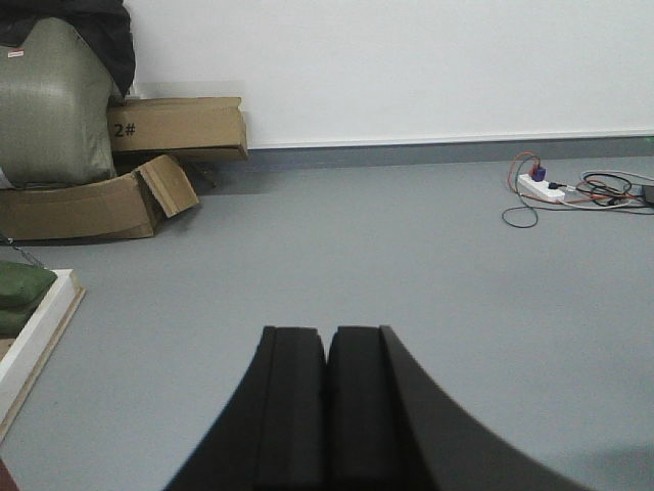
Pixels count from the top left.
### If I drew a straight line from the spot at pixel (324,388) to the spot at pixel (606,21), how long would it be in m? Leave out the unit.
2.45

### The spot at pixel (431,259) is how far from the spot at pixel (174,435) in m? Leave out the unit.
0.98

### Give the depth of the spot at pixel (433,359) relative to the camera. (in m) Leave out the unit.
1.34

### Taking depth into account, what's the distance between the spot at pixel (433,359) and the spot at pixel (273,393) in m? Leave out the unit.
1.31

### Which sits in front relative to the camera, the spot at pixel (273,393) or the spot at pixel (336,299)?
spot at pixel (273,393)

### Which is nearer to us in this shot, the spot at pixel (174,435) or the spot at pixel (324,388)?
spot at pixel (324,388)

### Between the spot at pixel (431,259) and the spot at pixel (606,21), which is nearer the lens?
spot at pixel (431,259)

